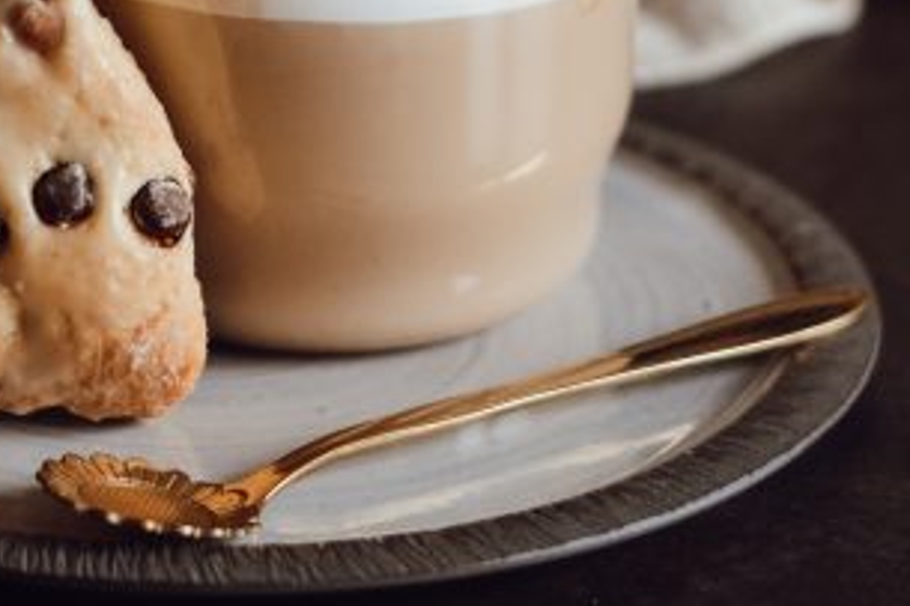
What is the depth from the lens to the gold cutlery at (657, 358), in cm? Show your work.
Edge pixels: (42, 488), (867, 311)
True size parallel to the image plane ≈ 12.3 cm
Size in pixels = √((867 - 42)² + (488 - 311)²) = 844 px
Focal length ≈ 3860 px
Distance = focal length · true size / size in pixels = 3860 · 12.3 / 844 = 56.3 cm
